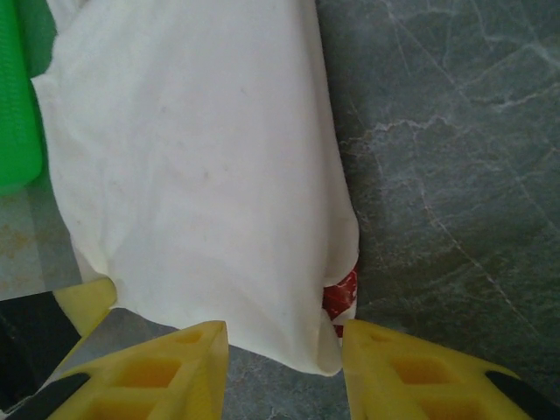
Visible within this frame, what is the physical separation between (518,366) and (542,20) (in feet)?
0.239

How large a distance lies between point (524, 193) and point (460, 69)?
0.031 metres

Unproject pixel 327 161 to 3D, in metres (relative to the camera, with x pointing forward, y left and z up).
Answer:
(0.099, -0.013, 0.013)

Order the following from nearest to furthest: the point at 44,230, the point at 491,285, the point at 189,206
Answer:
the point at 491,285 < the point at 189,206 < the point at 44,230

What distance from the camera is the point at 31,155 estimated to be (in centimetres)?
40.5

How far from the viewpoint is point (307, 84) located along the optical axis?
9.6cm

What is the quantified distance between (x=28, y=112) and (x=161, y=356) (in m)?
0.460

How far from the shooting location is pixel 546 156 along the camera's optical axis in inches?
2.67

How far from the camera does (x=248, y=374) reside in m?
0.156

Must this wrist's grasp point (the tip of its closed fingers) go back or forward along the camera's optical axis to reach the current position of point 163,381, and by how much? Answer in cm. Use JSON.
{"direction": "back", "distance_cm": 2.2}

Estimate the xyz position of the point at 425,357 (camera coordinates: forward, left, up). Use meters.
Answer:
(0.070, -0.029, -0.031)

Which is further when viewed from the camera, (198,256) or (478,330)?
(198,256)

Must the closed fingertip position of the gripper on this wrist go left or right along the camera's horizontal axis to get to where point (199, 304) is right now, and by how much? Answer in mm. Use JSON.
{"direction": "left", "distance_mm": 37}

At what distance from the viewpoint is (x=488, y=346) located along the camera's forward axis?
8.1cm

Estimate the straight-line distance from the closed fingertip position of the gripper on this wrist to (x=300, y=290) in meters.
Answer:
0.016

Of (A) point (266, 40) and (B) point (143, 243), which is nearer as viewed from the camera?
(A) point (266, 40)

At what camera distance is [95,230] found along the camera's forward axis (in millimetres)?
225

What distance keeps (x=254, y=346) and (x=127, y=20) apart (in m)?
0.156

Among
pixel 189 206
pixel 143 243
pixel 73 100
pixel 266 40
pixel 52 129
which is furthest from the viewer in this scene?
pixel 52 129

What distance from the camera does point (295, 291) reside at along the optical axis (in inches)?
4.24

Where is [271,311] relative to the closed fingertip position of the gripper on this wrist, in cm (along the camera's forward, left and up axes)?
(2.5, 0.4, -0.1)

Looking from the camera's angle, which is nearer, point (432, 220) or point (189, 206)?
point (432, 220)

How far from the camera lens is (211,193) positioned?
0.135 m

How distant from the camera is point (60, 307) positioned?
21.1cm

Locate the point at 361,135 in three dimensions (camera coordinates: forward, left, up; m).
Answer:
(0.097, -0.022, 0.020)

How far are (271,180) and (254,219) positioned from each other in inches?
0.66
